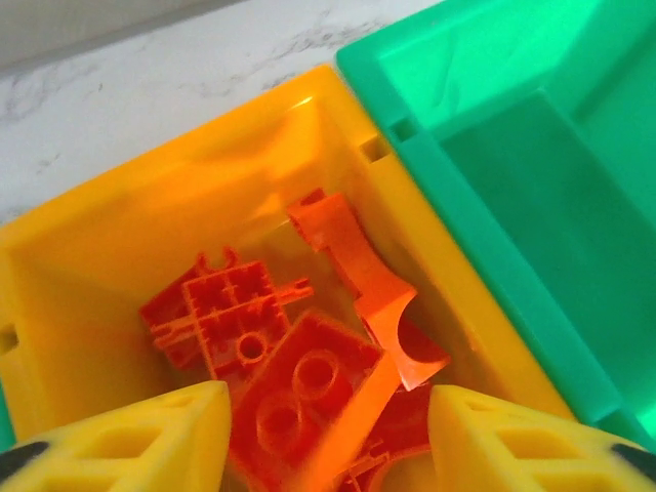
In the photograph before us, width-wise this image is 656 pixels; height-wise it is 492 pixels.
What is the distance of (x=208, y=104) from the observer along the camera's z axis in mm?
217

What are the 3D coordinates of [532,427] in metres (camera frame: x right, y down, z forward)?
(0.036, 0.031, 0.070)

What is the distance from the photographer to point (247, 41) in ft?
0.75

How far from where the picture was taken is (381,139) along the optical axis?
116 millimetres

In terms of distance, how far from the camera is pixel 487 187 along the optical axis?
19.0cm

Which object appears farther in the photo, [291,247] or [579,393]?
[291,247]

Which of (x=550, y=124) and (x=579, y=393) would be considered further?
(x=550, y=124)

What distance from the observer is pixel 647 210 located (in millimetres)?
176

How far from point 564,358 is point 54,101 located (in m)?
0.27

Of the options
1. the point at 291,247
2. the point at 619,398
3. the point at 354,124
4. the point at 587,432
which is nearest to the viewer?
the point at 587,432

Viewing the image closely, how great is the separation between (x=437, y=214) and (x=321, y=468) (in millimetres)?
78

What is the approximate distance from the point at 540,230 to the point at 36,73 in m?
0.29

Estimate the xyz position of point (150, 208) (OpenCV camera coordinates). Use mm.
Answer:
(-56, -13, 127)

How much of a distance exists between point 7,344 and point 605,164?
9.33 inches

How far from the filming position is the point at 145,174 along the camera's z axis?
119 millimetres

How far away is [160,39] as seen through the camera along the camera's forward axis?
0.766 feet

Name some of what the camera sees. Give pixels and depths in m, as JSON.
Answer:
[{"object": "yellow bin", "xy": [154, 195], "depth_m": 0.124}]

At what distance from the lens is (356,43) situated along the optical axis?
12.4 centimetres
